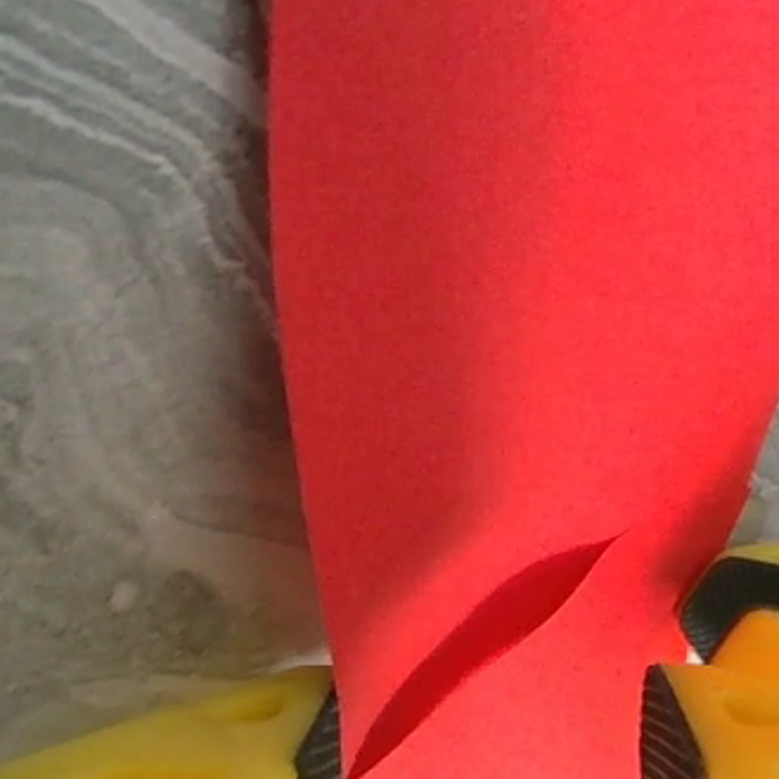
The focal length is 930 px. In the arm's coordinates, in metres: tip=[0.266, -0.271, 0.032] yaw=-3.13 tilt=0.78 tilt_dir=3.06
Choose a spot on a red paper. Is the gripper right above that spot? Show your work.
Red paper: pixel (597, 36)
Going straight down, the gripper lands at: (418, 643)
Error right in the image ≈ 0.023 m
Error up in the image ≈ 0.061 m
Image right, in the arm's axes = (cos(yaw), sin(yaw)) = (cos(-3.13), sin(-3.13)) = (-1.000, -0.012)
Image up, in the arm's axes = (-sin(yaw), cos(yaw)) = (0.012, -1.000)
Move = error right × image right + error up × image up = 0.023 × (-1.000, -0.012) + 0.061 × (0.012, -1.000) = (-0.022, -0.061) m
New position = tip + move = (0.266, -0.271) + (-0.022, -0.061) = (0.244, -0.332) m
Distance to move = √((-0.022)² + (-0.061)²) = 0.065 m
Lined up (within 0.02 m)? 0.065 ≥ 0.02, so no
